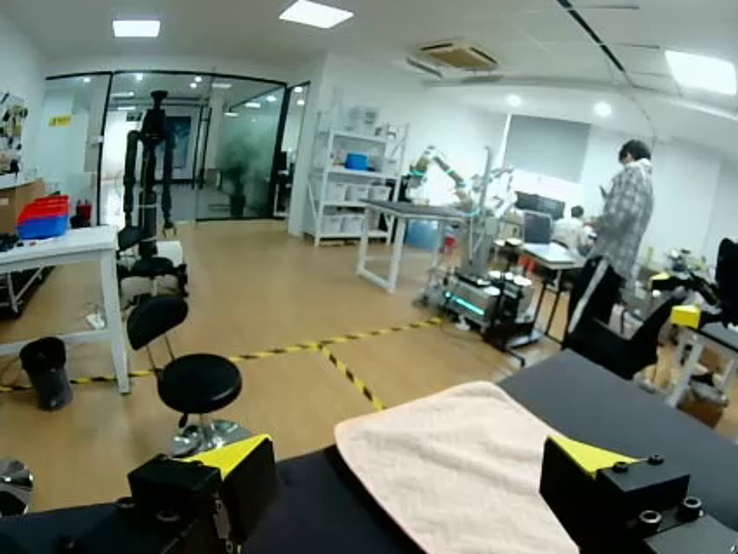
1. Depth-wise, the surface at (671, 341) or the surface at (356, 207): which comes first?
the surface at (671, 341)
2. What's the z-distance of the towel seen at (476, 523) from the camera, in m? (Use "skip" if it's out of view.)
0.32 m
